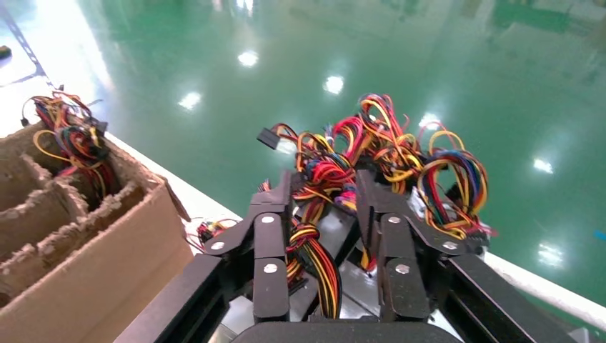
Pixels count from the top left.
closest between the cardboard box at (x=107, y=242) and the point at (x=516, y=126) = The cardboard box at (x=107, y=242)
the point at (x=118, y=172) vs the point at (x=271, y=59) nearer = The point at (x=118, y=172)
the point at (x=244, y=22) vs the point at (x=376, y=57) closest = The point at (x=376, y=57)
